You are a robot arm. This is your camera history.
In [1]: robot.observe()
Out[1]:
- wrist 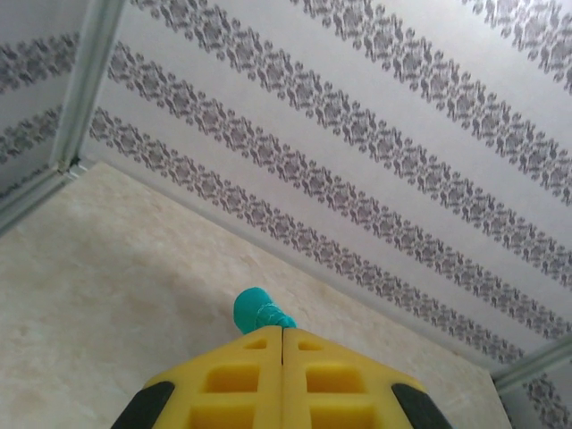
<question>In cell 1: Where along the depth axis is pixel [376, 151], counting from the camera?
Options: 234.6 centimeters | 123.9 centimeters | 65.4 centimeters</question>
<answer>65.4 centimeters</answer>
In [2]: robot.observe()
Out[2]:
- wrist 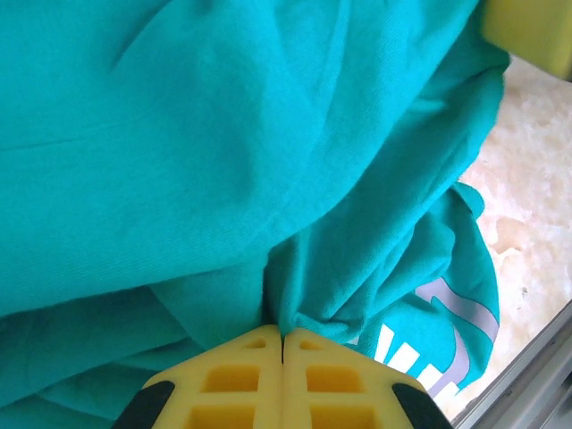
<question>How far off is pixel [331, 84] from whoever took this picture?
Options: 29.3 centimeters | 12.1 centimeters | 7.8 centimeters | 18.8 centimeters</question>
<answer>7.8 centimeters</answer>
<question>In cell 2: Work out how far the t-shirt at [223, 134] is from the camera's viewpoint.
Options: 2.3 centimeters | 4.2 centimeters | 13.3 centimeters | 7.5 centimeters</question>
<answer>7.5 centimeters</answer>
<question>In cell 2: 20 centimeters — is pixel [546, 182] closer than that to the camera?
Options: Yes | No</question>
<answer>No</answer>
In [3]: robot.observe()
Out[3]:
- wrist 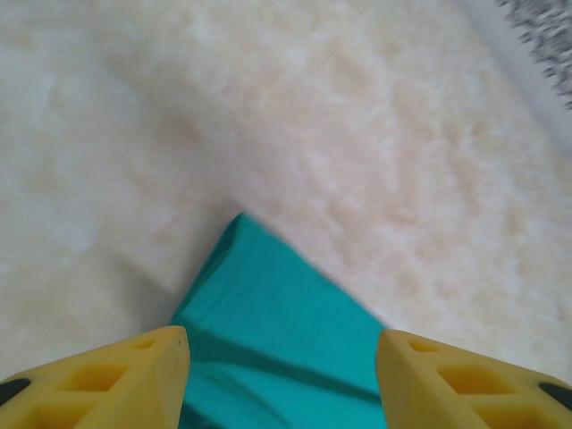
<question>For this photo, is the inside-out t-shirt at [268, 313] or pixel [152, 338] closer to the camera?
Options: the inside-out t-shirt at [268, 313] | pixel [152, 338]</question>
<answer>pixel [152, 338]</answer>
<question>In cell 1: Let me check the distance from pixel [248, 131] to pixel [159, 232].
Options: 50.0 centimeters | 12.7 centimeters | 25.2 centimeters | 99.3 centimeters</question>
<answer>25.2 centimeters</answer>
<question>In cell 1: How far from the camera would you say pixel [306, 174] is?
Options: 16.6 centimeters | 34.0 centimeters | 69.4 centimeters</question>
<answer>69.4 centimeters</answer>
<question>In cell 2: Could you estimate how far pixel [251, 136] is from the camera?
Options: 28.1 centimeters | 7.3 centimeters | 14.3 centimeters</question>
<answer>7.3 centimeters</answer>
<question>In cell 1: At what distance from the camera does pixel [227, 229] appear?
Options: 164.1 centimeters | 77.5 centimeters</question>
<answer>77.5 centimeters</answer>
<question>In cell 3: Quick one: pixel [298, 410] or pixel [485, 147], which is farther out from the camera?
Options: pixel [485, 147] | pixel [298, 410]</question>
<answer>pixel [485, 147]</answer>
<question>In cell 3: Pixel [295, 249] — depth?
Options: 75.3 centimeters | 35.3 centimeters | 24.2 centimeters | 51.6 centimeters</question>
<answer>24.2 centimeters</answer>
